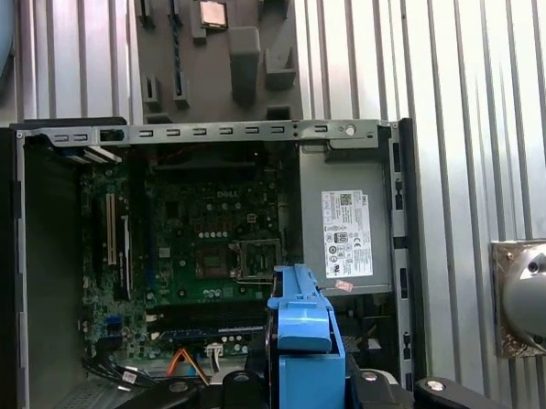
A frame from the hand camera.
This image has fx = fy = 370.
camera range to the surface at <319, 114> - 49.9 centimetres
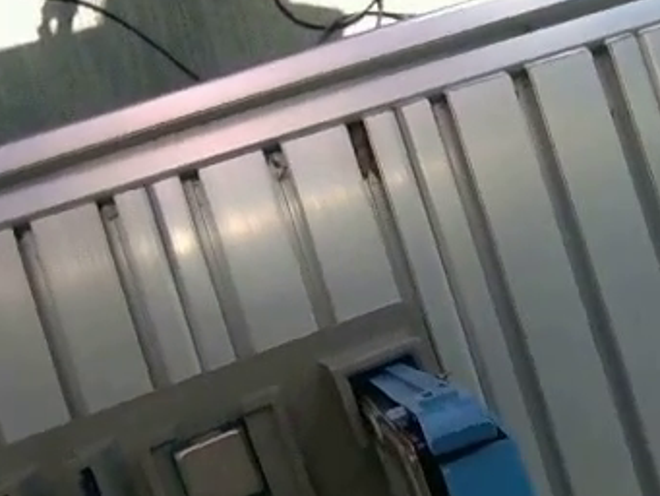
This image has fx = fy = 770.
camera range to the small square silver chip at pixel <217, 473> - 32.4 centimetres
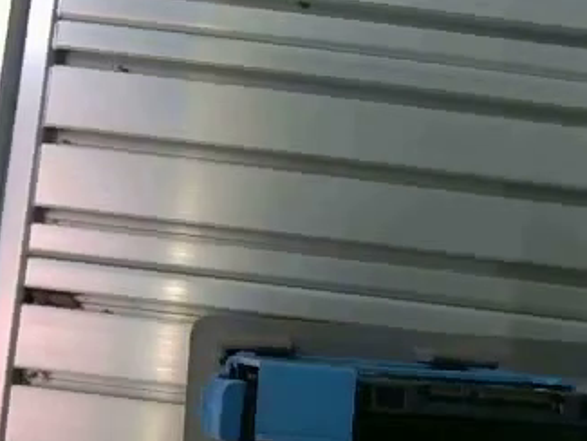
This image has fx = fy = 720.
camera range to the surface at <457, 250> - 36.0 centimetres
